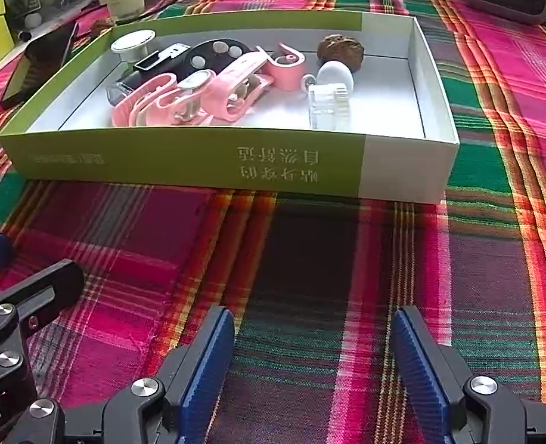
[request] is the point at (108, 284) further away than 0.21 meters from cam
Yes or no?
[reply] no
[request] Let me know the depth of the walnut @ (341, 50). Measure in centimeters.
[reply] 21.0 centimeters
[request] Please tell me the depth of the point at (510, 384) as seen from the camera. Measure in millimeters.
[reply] 99 millimeters
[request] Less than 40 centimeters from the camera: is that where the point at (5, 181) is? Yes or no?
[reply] yes
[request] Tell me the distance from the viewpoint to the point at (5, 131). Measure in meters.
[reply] 0.171 meters
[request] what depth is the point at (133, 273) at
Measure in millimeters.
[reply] 147 millimeters
